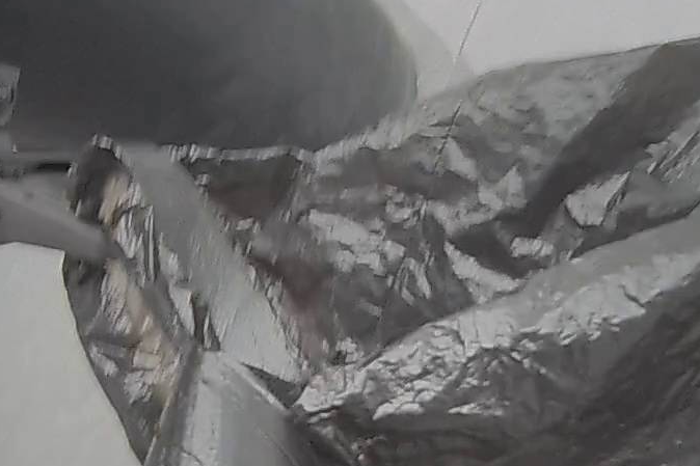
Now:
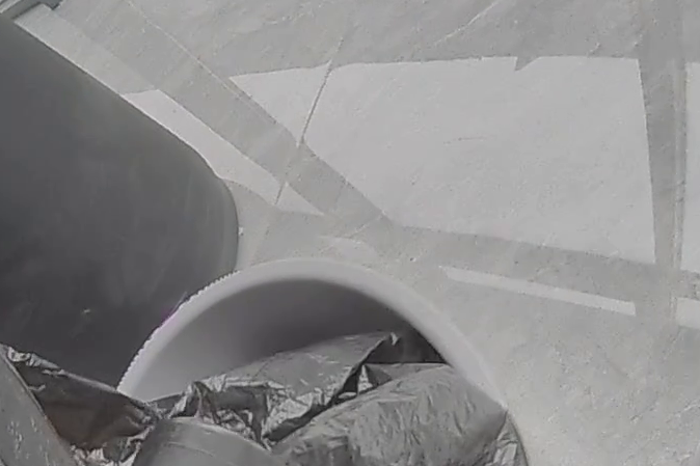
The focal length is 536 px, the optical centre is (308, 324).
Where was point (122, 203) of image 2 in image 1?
[320, 36]
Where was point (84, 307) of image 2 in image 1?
[279, 136]
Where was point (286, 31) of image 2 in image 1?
out of view
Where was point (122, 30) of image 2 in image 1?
out of view
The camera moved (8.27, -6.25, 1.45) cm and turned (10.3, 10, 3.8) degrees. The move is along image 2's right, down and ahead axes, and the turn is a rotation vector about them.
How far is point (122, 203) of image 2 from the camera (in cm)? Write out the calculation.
Match in image 1: (320, 36)
Lens distortion: too large to triangulate
Depth ~ 45.4 cm
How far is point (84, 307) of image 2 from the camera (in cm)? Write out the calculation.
Match in image 1: (279, 136)
Lens distortion: too large to triangulate
Depth ~ 45.1 cm
